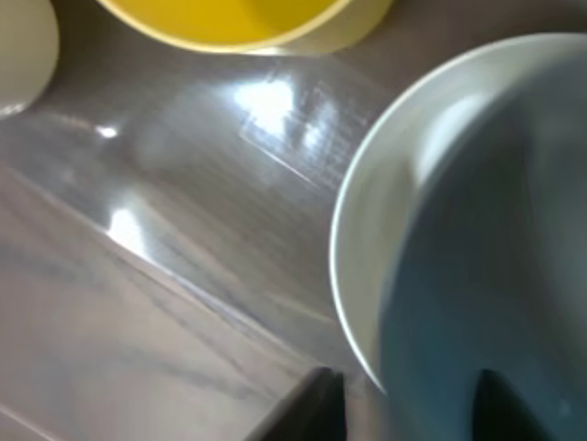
Operator: Roughly how far is the point at 353,53 from the point at 230,322 in the actual scene? Tell me briefly.
Robot: Approximately 0.108 m.
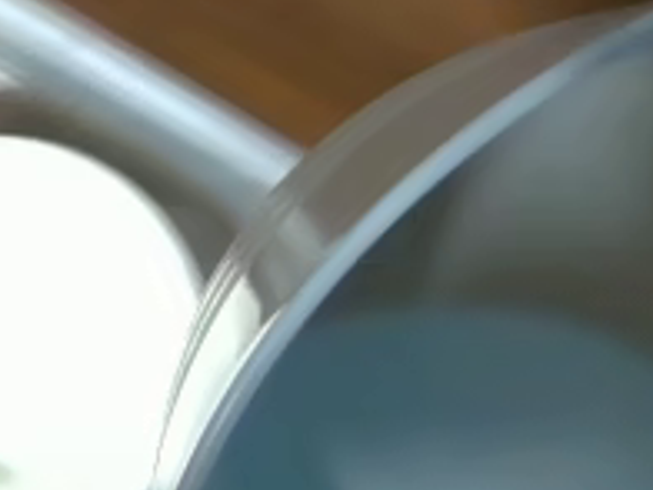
Operator: Roughly how far is the point at 11,275 from the point at 101,381 in the actual scene? Tell me briefly.
Robot: Approximately 0.038 m.
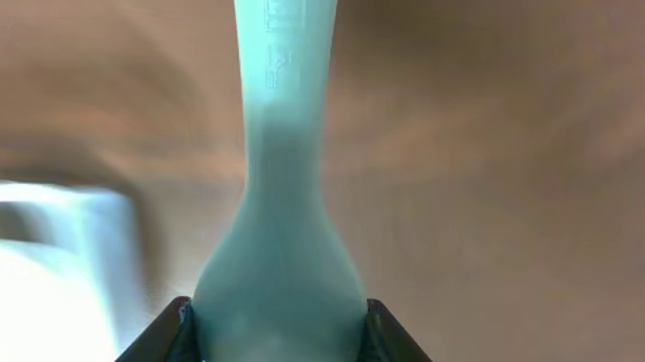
Operator: Roughly how far is the point at 489,37 from the point at 486,188 in the actual scene? Tell me briefly.
Robot: Approximately 0.091 m.
